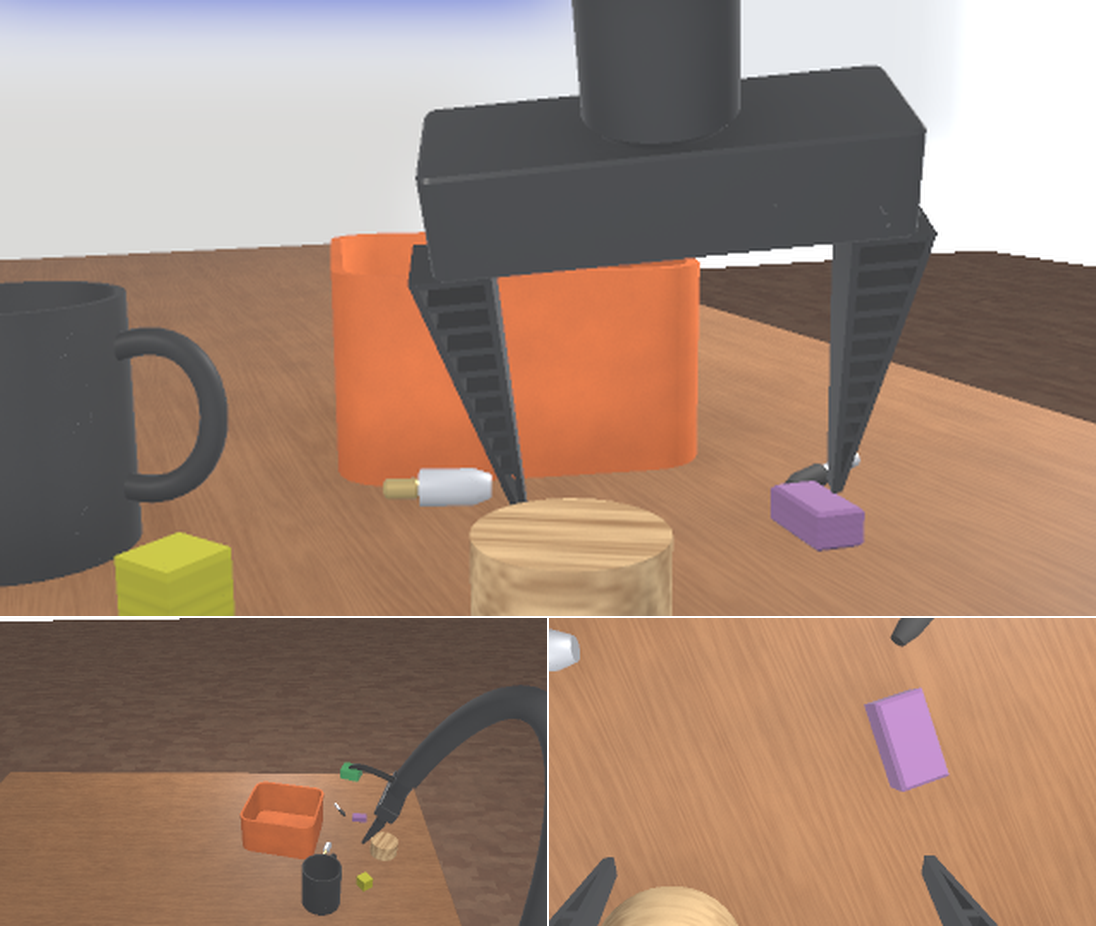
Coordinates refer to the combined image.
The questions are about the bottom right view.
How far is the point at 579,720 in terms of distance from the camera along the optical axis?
5.73 inches

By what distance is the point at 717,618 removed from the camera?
15.2 centimetres

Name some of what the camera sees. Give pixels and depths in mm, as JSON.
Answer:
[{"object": "block", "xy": [907, 739], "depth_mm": 160}]

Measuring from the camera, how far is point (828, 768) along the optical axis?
170mm

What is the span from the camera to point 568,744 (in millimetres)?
146

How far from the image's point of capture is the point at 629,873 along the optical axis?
15.7 centimetres
